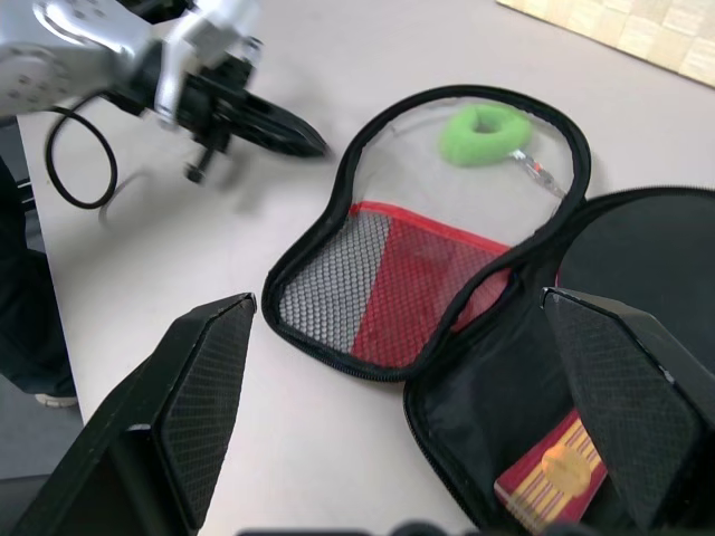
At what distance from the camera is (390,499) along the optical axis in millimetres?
203

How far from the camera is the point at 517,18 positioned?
0.48 meters

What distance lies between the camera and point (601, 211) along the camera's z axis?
0.29m

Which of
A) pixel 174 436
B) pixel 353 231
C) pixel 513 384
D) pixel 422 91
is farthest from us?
pixel 422 91

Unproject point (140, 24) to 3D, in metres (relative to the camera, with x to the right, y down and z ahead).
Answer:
(-0.154, -0.177, 0.315)

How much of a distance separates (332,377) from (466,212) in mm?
150

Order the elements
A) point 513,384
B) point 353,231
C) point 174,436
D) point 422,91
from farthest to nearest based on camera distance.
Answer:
point 422,91, point 353,231, point 513,384, point 174,436

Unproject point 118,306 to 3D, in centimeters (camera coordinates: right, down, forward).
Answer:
(-15.4, 2.6, 29.0)

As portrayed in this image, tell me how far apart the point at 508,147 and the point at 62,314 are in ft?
1.11

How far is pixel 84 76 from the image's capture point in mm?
299

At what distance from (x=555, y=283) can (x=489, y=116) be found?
0.519 ft

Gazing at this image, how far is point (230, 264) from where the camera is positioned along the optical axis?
29.8 cm

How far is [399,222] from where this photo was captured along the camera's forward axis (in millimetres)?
298

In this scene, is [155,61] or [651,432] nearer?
[651,432]

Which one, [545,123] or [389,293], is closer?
[389,293]

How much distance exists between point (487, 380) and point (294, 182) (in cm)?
20.3

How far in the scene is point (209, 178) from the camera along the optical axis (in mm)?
354

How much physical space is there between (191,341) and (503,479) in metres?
0.17

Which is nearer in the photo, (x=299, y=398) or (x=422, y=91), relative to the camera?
(x=299, y=398)

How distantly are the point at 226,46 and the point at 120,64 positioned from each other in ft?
0.25

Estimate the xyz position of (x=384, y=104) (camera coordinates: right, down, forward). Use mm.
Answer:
(29, -145, 390)

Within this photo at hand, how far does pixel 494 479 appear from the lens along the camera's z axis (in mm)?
199

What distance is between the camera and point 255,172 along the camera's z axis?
352 mm
